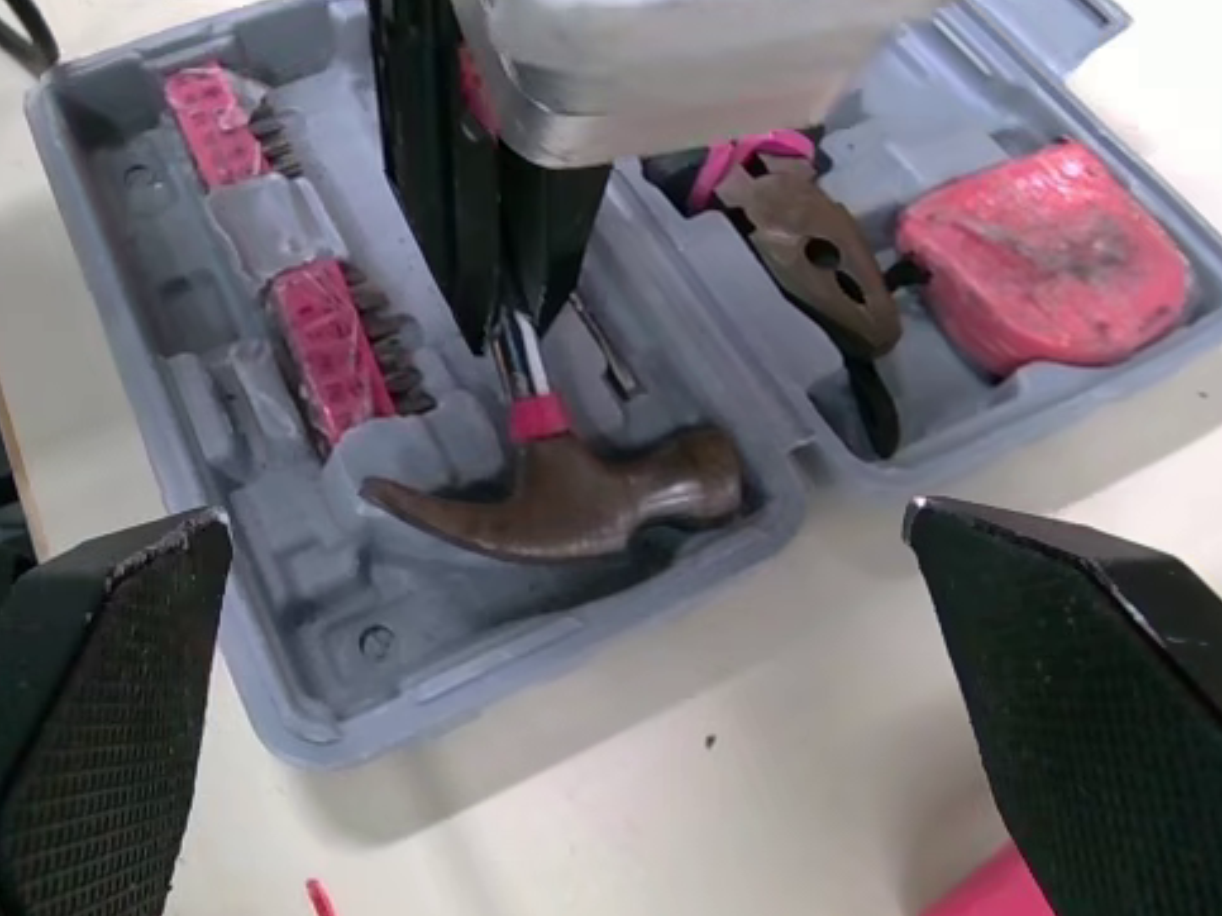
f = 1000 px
The estimated width of the pink tape measure @ (1043, 254) is 5.8 cm.
